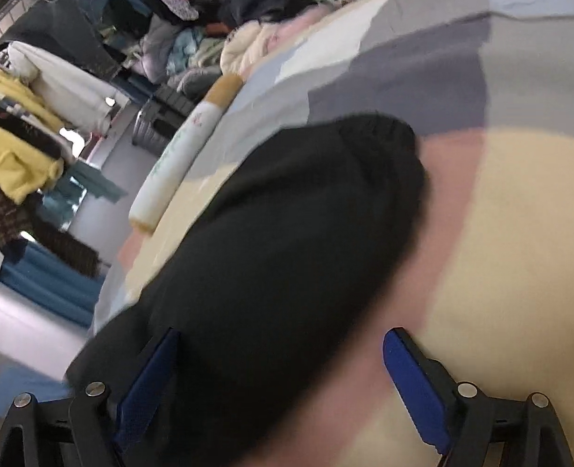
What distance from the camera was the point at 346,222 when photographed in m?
0.135

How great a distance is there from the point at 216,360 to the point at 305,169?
10.9cm

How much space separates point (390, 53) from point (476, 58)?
0.101 meters

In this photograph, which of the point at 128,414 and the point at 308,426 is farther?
the point at 308,426

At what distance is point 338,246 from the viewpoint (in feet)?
0.426

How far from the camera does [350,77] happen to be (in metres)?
0.267

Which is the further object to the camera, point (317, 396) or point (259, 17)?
point (259, 17)

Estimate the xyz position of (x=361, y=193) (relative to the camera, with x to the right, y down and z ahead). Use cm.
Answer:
(3.7, -2.0, 14.0)

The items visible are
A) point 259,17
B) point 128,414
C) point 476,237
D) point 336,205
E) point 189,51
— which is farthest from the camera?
point 189,51

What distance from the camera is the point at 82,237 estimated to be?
1.654 m

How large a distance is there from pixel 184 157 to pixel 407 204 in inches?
20.49

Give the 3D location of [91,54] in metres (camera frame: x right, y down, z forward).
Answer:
(-0.802, -0.767, 0.820)

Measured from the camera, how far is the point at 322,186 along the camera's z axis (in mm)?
152

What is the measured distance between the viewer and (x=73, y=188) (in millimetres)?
1285

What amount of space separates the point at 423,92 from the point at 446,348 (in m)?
0.177

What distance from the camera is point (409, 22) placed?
0.771ft

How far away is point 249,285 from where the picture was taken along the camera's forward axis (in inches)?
5.10

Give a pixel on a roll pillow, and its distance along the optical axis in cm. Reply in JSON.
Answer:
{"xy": [183, 149], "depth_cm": 55.7}
